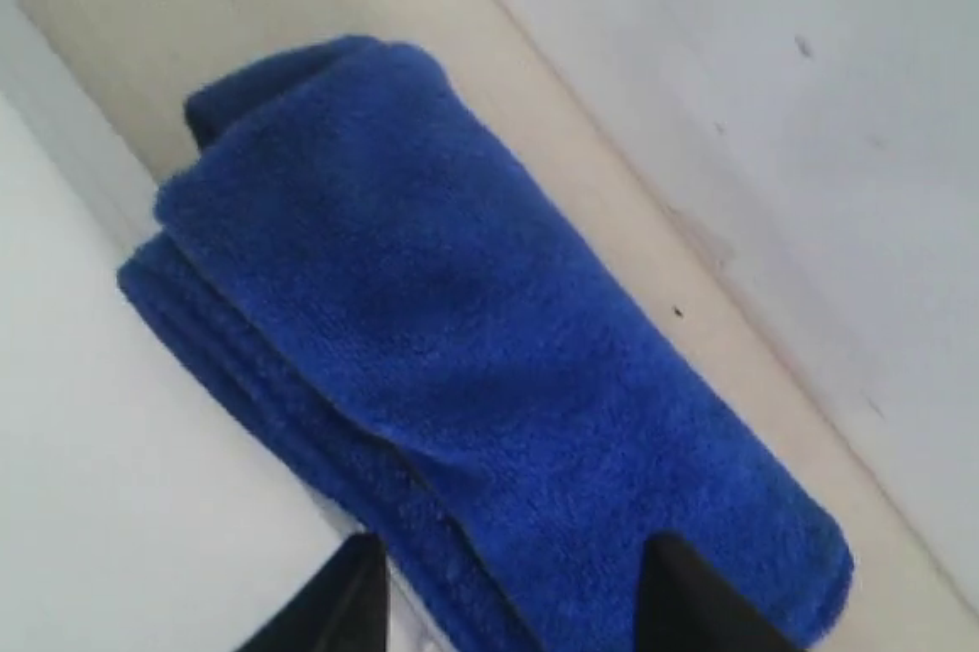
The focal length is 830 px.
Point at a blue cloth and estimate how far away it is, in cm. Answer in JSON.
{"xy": [360, 274], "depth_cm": 15.6}
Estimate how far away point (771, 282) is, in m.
0.205
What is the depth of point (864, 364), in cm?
19.6
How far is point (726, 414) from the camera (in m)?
0.168
